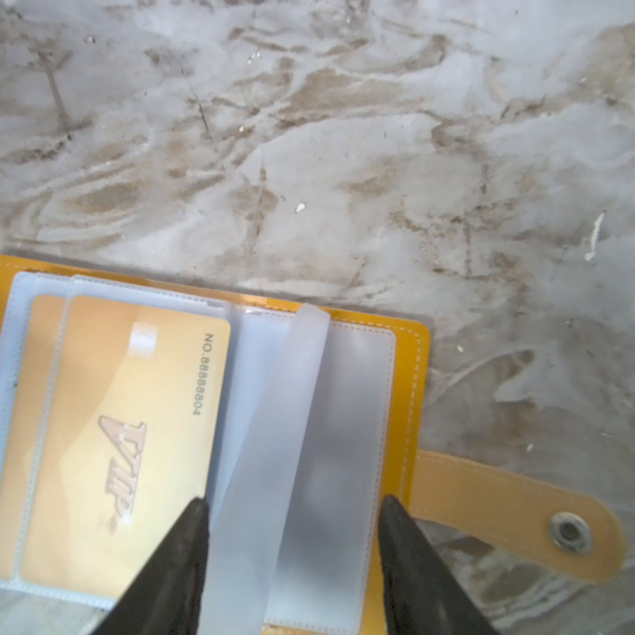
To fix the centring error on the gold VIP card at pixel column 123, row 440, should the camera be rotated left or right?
Left.
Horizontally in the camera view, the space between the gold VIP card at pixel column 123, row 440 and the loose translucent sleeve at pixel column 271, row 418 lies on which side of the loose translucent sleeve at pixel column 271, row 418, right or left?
Left.
